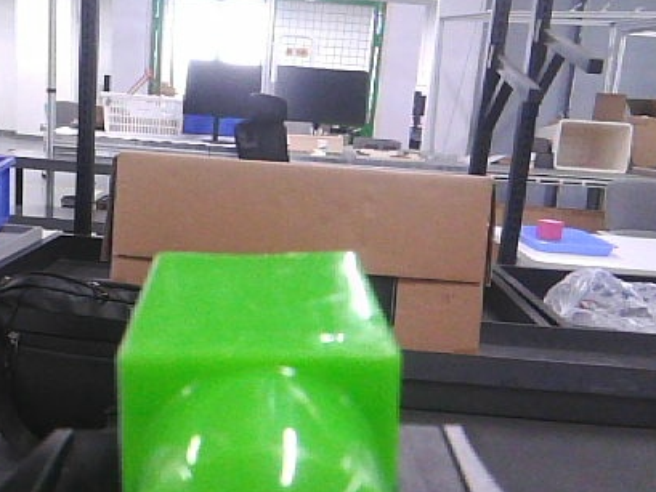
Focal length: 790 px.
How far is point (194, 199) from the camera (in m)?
0.948
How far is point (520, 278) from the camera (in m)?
1.870
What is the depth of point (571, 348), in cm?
120.1
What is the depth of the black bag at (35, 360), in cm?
79.9
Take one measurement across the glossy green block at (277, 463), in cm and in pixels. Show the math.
True size ≈ 2.9 cm
Edge pixels: (124, 463), (395, 463)
Apparent size = 395 - 124 = 271 px
